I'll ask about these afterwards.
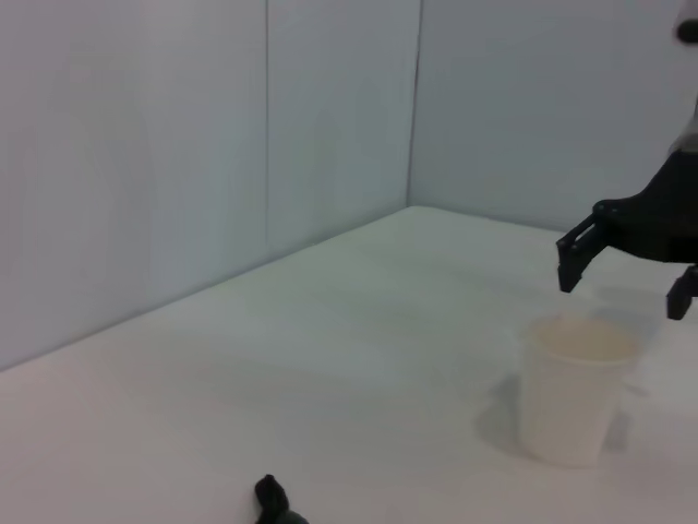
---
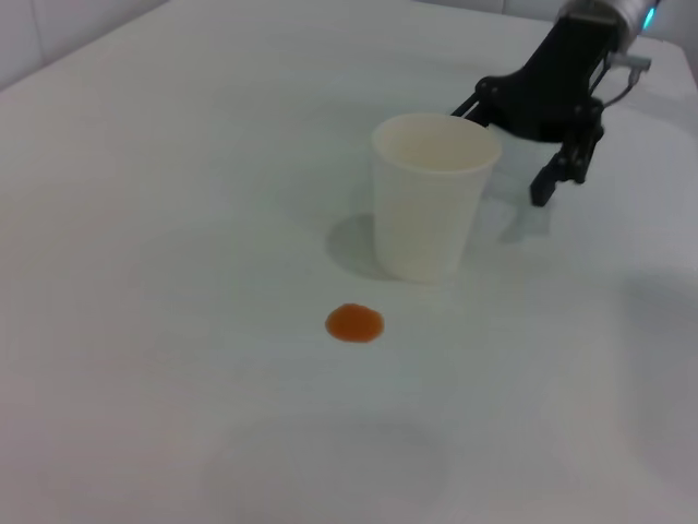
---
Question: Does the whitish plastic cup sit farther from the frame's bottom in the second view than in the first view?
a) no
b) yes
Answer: b)

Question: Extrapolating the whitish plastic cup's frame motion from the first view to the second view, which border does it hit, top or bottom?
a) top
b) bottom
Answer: a)

